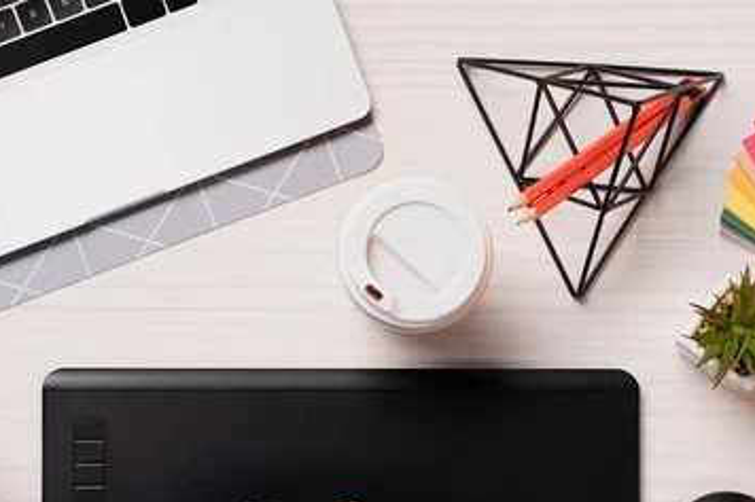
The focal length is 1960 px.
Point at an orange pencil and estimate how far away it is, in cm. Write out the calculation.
Location: (588, 155)
Edges: (510, 210), (671, 98)
Span in the image = √((671 − 510)² + (210 − 98)²) = 196 px
Real span ≈ 11.8 cm
Depth = focal length × real span ÷ span in the image = 1960 × 11.8 ÷ 196 = 118.0 cm
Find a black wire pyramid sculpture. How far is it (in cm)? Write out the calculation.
Location: (567, 138)
Edges: (569, 62), (626, 231)
Span in the image = √((626 − 569)² + (231 − 62)²) = 178 px
Real span ≈ 11.3 cm
Depth = focal length × real span ÷ span in the image = 1960 × 11.3 ÷ 178 = 124.4 cm
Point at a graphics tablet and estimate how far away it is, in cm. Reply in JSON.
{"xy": [323, 443], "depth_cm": 123.3}
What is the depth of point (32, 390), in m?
1.238
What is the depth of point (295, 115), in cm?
122.3
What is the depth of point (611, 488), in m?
1.234
